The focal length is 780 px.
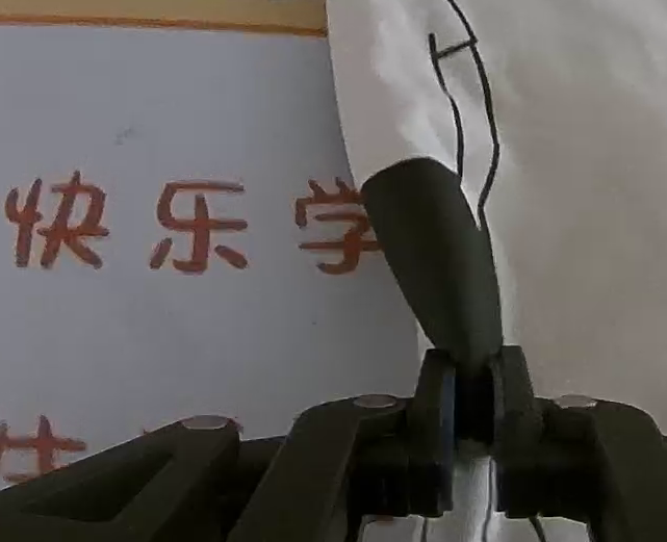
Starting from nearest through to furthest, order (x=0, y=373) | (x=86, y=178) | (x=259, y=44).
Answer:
(x=0, y=373) < (x=86, y=178) < (x=259, y=44)

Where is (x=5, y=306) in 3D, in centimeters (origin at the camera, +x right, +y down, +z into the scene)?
(-7.9, 1.0, 17.6)

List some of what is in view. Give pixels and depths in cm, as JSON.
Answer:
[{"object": "cream-white T-shirt", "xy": [665, 43], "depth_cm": 21.2}]

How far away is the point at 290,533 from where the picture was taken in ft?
0.239

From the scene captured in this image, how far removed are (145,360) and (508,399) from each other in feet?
0.318

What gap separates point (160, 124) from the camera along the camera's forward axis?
0.203 metres

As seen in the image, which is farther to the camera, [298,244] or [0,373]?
[298,244]

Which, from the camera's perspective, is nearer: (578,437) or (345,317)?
(578,437)

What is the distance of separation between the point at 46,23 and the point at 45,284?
0.270 feet

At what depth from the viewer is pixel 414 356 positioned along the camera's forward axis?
18.5 centimetres

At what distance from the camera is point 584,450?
95 mm

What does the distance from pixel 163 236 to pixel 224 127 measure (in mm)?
36

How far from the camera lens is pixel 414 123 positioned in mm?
187

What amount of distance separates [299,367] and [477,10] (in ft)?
0.364

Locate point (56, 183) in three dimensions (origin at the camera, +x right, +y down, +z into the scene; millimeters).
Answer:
(-72, -20, 191)

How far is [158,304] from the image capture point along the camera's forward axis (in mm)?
183

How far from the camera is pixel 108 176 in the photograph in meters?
0.194

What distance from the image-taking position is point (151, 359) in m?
0.177
